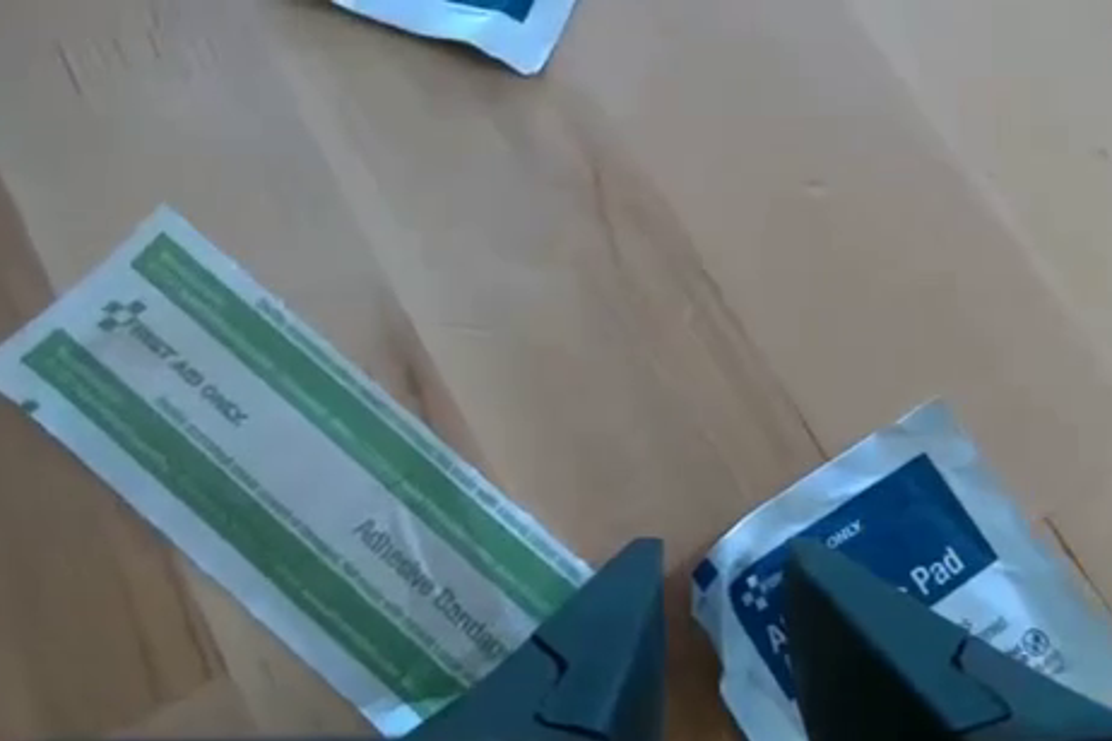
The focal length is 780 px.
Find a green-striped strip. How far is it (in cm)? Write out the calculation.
Location: (285, 467)
Endpoints: (198, 567), (367, 376)
Apparent size = sqrt((367 - 198)^2 + (567 - 376)^2) = 255 px
Real size: about 3.5 cm
Depth = focal length * real size / apparent size = 780 * 3.5 / 255 = 10.7 cm
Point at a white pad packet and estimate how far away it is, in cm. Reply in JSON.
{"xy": [956, 508], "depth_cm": 11.8}
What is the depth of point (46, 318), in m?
0.114
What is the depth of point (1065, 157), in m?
0.132
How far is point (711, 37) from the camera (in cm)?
13.1
